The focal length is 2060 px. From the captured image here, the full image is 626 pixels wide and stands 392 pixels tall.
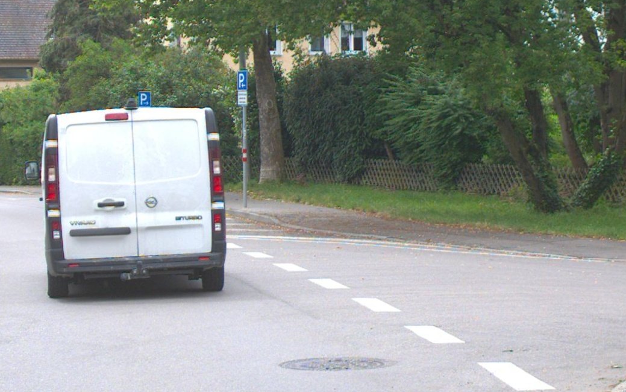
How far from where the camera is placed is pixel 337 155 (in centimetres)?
5517

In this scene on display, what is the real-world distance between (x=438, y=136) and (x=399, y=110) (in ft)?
9.27

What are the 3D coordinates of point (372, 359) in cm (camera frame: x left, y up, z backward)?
(-43, -118, -1503)

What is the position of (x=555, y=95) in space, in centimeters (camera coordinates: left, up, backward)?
(-469, 193, -4012)

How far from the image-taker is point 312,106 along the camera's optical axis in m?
55.4

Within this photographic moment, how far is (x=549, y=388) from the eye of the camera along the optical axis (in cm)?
1335

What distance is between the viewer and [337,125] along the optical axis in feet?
179

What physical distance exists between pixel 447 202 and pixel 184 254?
72.6 ft

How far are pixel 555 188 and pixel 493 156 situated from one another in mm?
8855

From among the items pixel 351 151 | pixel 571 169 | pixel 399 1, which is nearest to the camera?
pixel 399 1

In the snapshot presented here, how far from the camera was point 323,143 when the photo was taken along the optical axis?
5569 cm

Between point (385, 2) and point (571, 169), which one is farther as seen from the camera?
point (571, 169)

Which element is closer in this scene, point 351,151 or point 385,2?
point 385,2

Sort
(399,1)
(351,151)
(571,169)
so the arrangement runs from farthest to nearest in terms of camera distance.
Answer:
(351,151)
(571,169)
(399,1)

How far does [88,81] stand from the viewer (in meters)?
69.5

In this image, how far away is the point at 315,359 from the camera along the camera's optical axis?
15.1 metres

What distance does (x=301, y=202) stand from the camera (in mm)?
46088

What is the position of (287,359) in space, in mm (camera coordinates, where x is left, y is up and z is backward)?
(189, -1191, -15188)

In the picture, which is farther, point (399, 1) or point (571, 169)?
point (571, 169)

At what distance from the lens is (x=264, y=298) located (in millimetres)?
20723

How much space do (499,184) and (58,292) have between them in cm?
2689

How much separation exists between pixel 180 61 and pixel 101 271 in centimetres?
4585

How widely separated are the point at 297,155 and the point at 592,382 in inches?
1560
